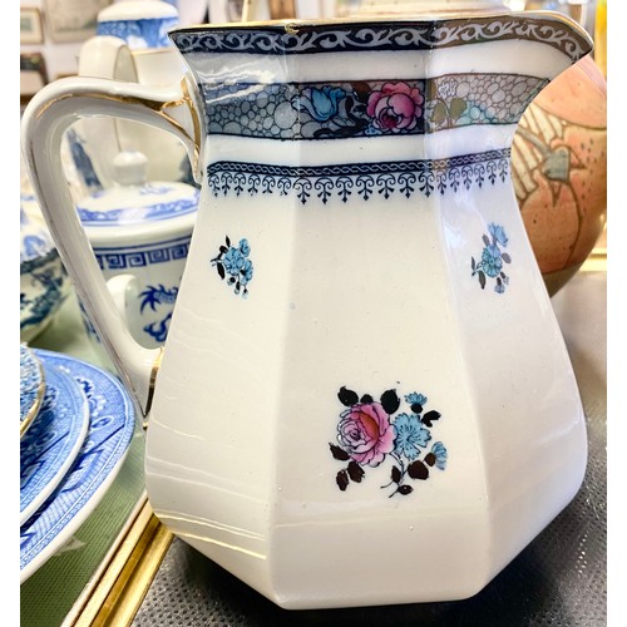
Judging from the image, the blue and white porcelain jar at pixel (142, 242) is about 110mm long.
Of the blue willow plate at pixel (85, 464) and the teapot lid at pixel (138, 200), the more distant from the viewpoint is the teapot lid.
